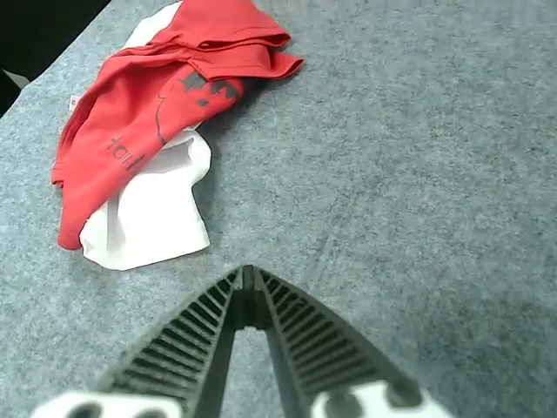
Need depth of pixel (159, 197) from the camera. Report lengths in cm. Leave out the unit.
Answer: 30.1
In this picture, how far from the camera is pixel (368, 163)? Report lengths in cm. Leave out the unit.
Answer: 31.6
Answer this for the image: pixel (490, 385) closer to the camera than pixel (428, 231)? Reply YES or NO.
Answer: YES.
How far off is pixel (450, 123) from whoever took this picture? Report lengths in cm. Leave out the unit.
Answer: 32.2
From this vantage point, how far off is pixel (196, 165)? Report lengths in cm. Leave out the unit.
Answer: 32.3
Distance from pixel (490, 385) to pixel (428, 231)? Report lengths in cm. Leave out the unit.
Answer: 10.3
